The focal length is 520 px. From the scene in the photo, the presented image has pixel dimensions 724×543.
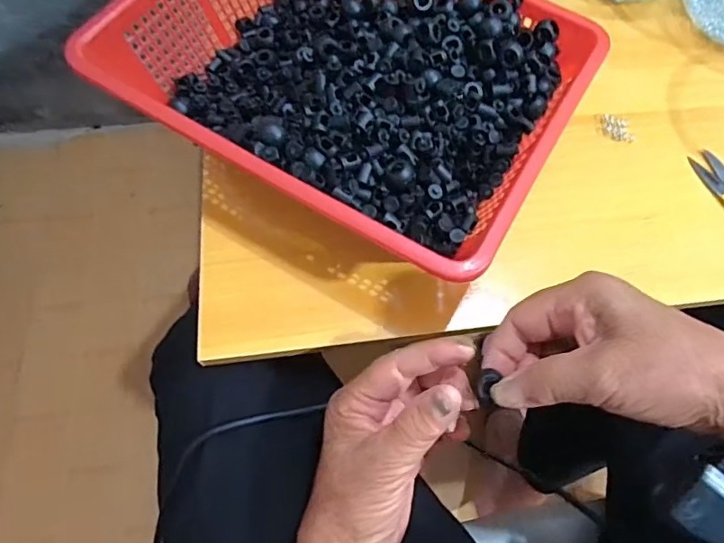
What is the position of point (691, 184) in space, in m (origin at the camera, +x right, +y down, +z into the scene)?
(0.256, -0.068, 0.383)

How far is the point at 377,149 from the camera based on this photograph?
316 millimetres

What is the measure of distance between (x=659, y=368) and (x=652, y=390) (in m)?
0.010

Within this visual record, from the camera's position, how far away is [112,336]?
895 mm

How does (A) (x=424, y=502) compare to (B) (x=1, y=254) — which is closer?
(A) (x=424, y=502)

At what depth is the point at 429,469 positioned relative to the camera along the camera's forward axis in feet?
2.650

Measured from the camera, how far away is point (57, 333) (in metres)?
0.886

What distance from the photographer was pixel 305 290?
35.8 centimetres

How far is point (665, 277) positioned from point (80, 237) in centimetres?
90.3

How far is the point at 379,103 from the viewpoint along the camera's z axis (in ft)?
1.082

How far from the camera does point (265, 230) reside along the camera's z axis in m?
0.375

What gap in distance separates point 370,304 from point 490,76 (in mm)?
180

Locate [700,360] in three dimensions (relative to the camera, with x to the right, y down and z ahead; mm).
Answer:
(148, 39, 220)

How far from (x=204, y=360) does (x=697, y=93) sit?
17.49 inches

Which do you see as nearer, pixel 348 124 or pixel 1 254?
pixel 348 124

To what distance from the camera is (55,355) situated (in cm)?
87.4

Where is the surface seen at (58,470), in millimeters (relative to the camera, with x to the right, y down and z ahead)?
(-430, 282, 807)

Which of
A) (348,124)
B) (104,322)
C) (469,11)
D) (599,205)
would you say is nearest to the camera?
(348,124)

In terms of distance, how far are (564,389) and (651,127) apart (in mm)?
274

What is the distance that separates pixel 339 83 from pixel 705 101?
0.317 m

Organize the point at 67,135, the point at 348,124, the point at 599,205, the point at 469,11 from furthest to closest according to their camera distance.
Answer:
1. the point at 67,135
2. the point at 599,205
3. the point at 469,11
4. the point at 348,124

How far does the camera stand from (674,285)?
37.0 centimetres
